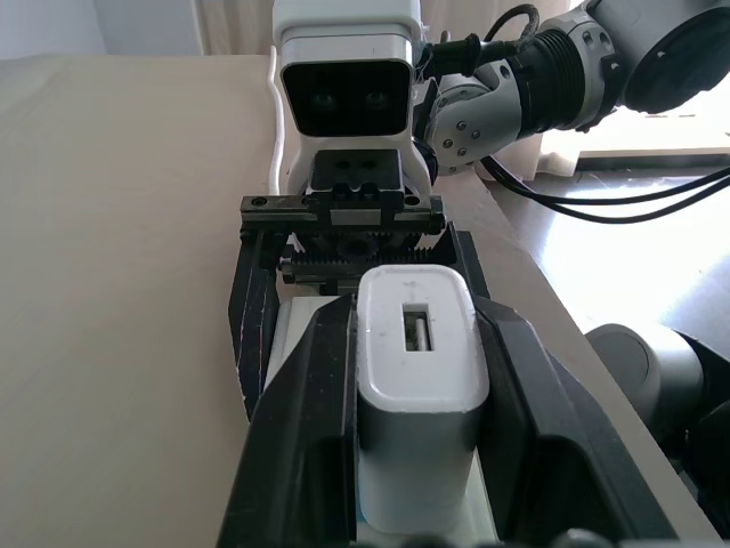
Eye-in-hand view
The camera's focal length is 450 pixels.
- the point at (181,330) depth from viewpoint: 19.1 cm
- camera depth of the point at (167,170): 31.7 cm
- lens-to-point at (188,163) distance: 32.5 cm
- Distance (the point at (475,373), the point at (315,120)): 11.7 cm
